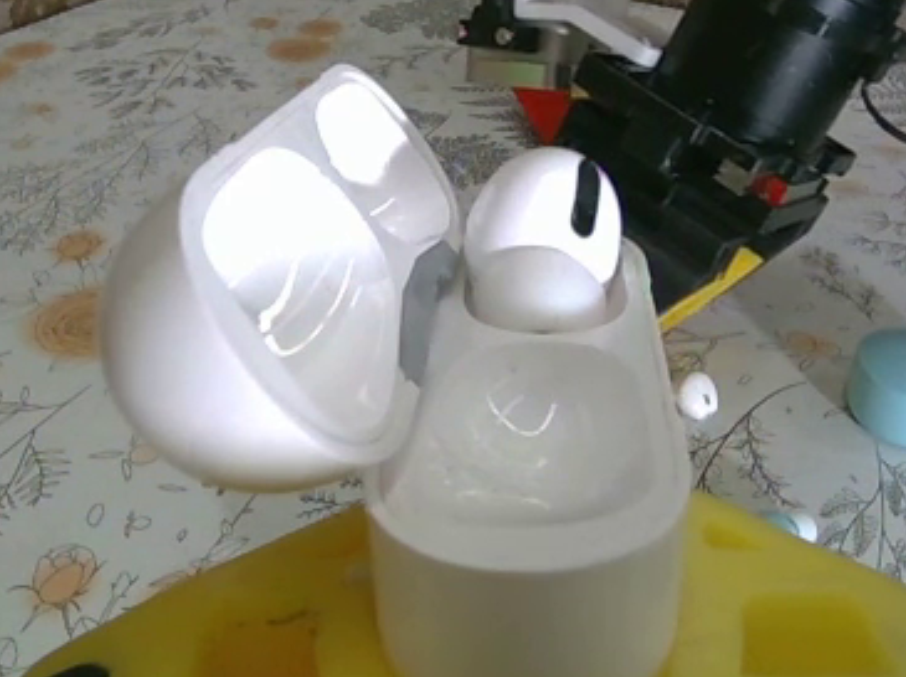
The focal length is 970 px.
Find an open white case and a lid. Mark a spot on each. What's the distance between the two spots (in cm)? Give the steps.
Open white case: at (522, 469), depth ≈ 6.4 cm
Lid: at (281, 283), depth ≈ 6.9 cm
Gap in the image plane ≈ 2.1 cm
Depth gap = 6.9 − 6.4 = 0.5 cm
Total distance = √(gap in the image plane² + depth gap²) = √(2.1² + 0.5²) = 2.2 cm
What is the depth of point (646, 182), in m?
0.277
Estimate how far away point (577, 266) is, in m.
0.082
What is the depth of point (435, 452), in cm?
6.5
